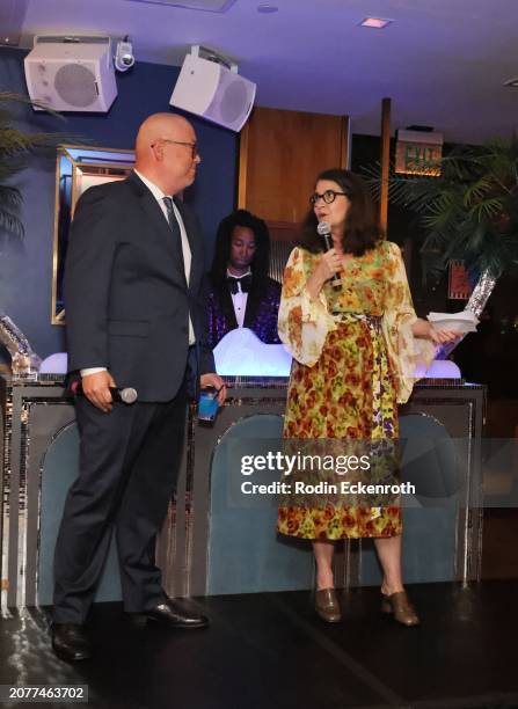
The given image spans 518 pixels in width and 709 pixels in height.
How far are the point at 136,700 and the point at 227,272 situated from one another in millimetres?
3319

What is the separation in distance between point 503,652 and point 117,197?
1845 millimetres

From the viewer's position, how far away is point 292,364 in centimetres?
324

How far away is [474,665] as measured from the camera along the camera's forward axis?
2.80 metres

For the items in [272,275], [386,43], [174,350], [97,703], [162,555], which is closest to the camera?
[97,703]

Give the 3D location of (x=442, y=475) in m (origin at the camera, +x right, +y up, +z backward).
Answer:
(0.73, -0.48, -3.72)

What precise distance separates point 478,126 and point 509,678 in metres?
5.87

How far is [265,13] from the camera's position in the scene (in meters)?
4.99

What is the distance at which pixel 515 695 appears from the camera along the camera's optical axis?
2.56m

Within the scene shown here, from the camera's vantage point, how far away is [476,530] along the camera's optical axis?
377 cm

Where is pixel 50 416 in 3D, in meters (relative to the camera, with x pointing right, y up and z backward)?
(-0.71, -0.21, -3.17)

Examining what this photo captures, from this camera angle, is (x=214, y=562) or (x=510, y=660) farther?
(x=214, y=562)

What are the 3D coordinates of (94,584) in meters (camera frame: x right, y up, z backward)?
(-0.51, -0.71, -2.88)

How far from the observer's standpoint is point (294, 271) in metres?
3.14

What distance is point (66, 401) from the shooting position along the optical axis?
3.18m

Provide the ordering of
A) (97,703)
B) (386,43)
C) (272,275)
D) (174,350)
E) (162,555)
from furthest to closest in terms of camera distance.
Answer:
1. (272,275)
2. (386,43)
3. (162,555)
4. (174,350)
5. (97,703)

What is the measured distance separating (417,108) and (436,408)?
4.10m

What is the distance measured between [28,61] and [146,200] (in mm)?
3087

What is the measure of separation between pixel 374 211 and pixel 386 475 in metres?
0.91

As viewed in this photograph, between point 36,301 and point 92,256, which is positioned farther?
point 36,301

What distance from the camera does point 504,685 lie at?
2.64 meters

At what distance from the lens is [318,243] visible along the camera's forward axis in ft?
10.3

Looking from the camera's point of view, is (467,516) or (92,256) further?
(467,516)
